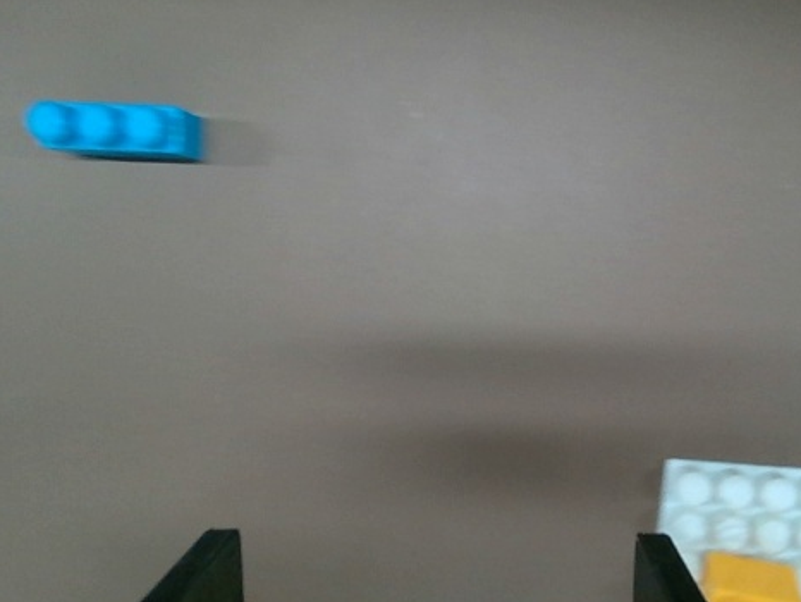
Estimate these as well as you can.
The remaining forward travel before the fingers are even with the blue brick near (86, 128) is 290 millimetres.
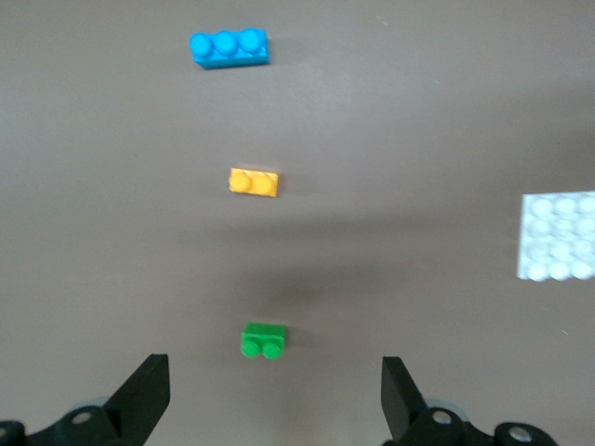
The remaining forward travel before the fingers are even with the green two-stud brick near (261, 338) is 362 millimetres.
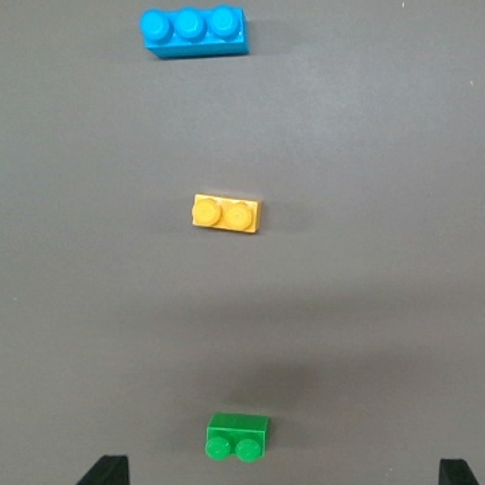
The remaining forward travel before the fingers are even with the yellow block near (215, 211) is 363 millimetres.
